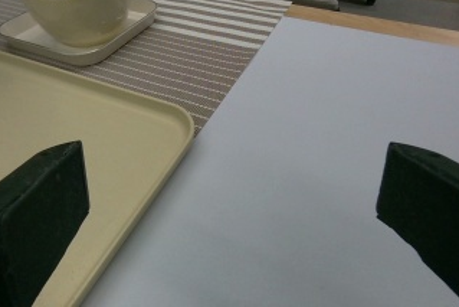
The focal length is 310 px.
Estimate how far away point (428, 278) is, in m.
0.167
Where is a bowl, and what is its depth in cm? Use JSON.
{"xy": [82, 18], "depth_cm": 31.0}
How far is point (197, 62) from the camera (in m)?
0.327
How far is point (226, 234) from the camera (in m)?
0.189
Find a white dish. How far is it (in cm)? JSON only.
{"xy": [88, 55], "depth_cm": 31.8}
